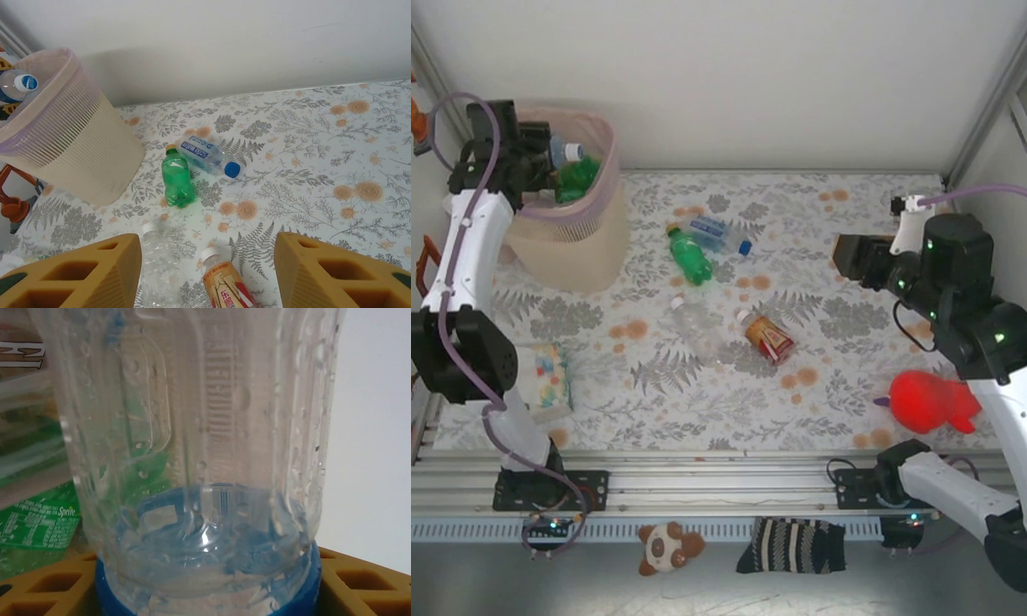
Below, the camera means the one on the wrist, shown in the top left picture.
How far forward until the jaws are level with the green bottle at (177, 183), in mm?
~378 mm
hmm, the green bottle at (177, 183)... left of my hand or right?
left
